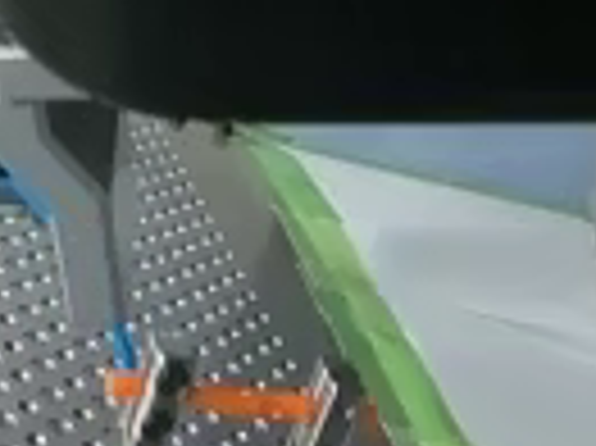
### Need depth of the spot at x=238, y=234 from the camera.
about 27.0 inches

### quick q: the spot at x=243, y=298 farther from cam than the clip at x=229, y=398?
yes

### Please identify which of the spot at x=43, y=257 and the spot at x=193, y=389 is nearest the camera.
the spot at x=193, y=389

